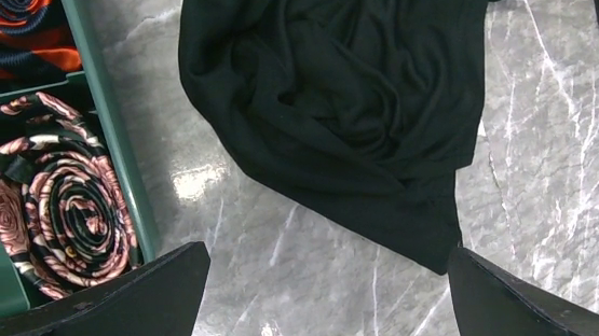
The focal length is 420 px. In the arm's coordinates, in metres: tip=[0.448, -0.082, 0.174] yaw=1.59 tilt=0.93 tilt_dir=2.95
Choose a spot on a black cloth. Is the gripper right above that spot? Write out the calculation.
Black cloth: at (331, 58)
Spot straight below the gripper: (277, 232)
Offset right in the picture: about 0.025 m
Offset up in the picture: about 0.110 m
Picture right, in the arm's axes = (cos(yaw), sin(yaw)) = (cos(1.59), sin(1.59)) = (-0.019, 1.000)
Picture up, in the arm's axes = (-sin(yaw), cos(yaw)) = (-1.000, -0.019)
Move = offset right * picture right + offset up * picture up = 0.025 * (-0.019, 1.000) + 0.110 * (-1.000, -0.019) = (-0.110, 0.023) m
Target = tip + move = (0.448, -0.082) + (-0.110, 0.023) = (0.338, -0.059) m
Distance to move = sqrt((-0.110)^2 + 0.023^2) = 0.112 m
Lined up (within 0.02 m)? 0.112 >= 0.02, so no
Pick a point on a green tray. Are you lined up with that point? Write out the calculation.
Green tray: at (94, 80)
Spot straight below the gripper: (277, 232)
Offset right in the picture: about -0.096 m
Offset up in the picture: about 0.075 m
Picture right, in the arm's axes = (cos(yaw), sin(yaw)) = (cos(1.59), sin(1.59)) = (-0.019, 1.000)
Picture up, in the arm's axes = (-sin(yaw), cos(yaw)) = (-1.000, -0.019)
Move = offset right * picture right + offset up * picture up = -0.096 * (-0.019, 1.000) + 0.075 * (-1.000, -0.019) = (-0.073, -0.097) m
Target = tip + move = (0.448, -0.082) + (-0.073, -0.097) = (0.375, -0.179) m
Distance to move = sqrt((-0.073)^2 + (-0.097)^2) = 0.121 m
Lined up (within 0.02 m)? 0.121 >= 0.02, so no
